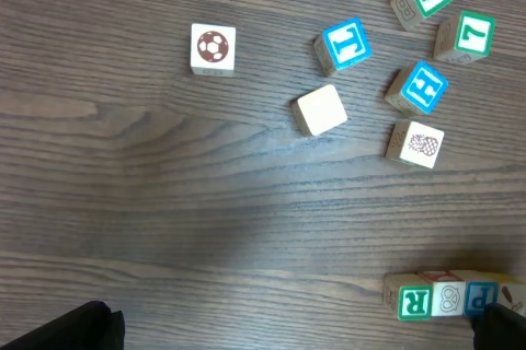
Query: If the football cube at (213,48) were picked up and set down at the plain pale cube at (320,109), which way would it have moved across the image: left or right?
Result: Right
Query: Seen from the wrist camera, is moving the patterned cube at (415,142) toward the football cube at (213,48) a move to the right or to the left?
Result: Left
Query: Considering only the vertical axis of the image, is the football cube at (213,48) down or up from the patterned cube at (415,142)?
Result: Up
